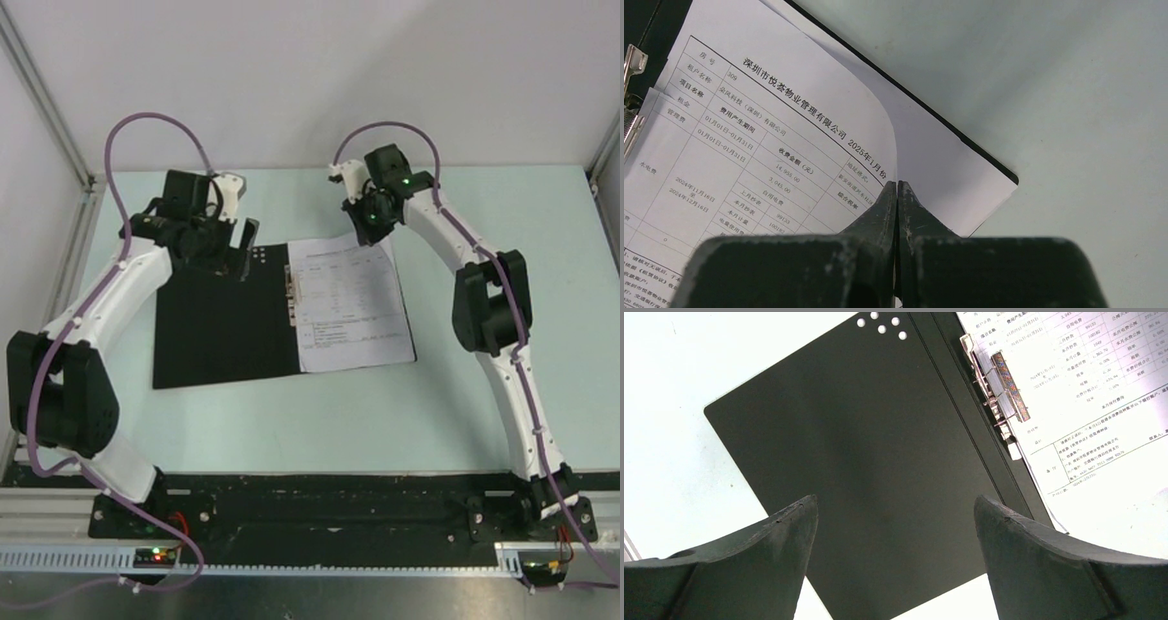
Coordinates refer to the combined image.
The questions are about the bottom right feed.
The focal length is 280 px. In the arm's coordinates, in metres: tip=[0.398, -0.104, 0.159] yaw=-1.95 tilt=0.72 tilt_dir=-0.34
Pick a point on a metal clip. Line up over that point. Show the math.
Metal clip: at (994, 398)
Spot straight below the gripper: (901, 463)
Offset right in the image ≈ 0.093 m
Offset up in the image ≈ 0.066 m
Image right, in the arm's axes = (cos(yaw), sin(yaw)) = (cos(-1.95), sin(-1.95)) = (-0.370, -0.929)
Image up, in the arm's axes = (-sin(yaw), cos(yaw)) = (0.929, -0.370)
Move = offset right × image right + offset up × image up = 0.093 × (-0.370, -0.929) + 0.066 × (0.929, -0.370) = (0.027, -0.111) m
Goal = tip + move = (0.398, -0.104) + (0.027, -0.111) = (0.425, -0.215) m
Distance to move = √(0.027² + (-0.111)²) = 0.114 m
Lined up before moving (within 0.02 m)? 0.114 ≥ 0.02, so no
